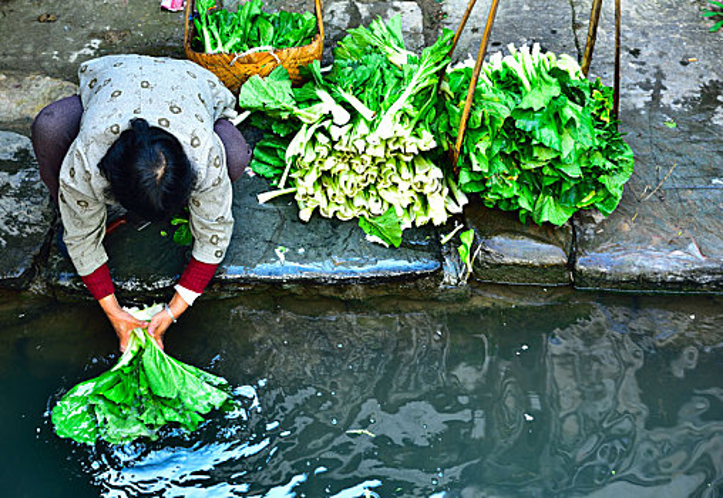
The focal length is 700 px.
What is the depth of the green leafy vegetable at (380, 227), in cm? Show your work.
Edges: (358, 224), (401, 224)
True size ≈ 20.4 cm
Size in the image = 401 - 358 = 43 px
Depth = focal length × true size / size in the image = 700 × 20.4 / 43 = 332.1 cm
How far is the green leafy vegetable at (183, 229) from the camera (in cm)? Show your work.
Edges: (182, 209), (190, 245)
True size ≈ 17.5 cm
Size in the image = √((190 - 182)² + (245 - 209)²) = 37 px
Depth = focal length × true size / size in the image = 700 × 17.5 / 37 = 331.1 cm
